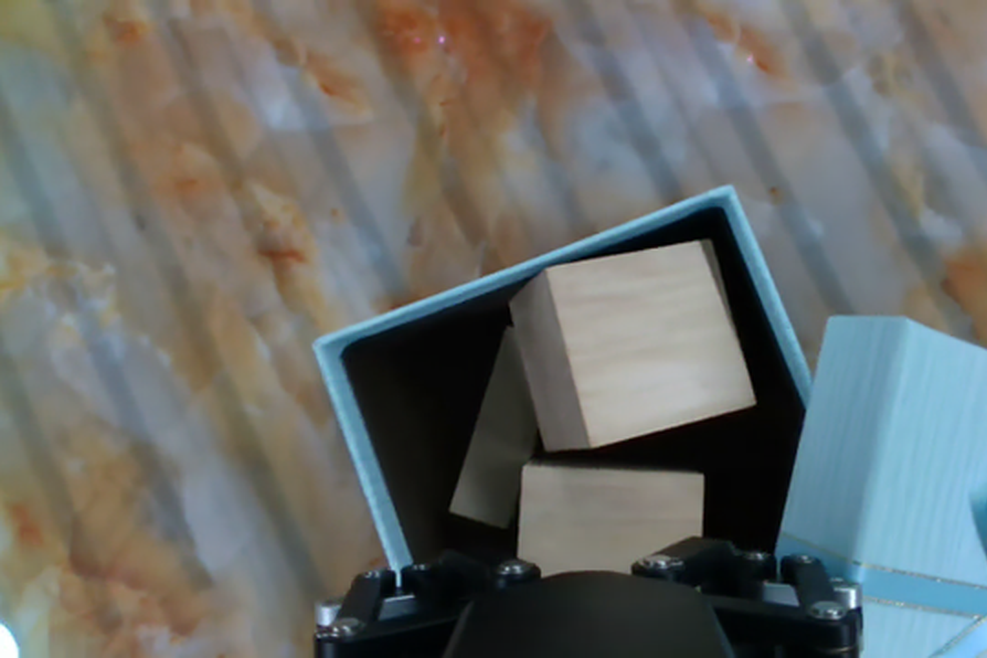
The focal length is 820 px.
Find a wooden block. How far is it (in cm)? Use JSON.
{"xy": [635, 368], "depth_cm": 26.6}
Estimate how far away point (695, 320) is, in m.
0.27
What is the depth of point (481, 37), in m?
0.34
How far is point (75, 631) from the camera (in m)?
0.33
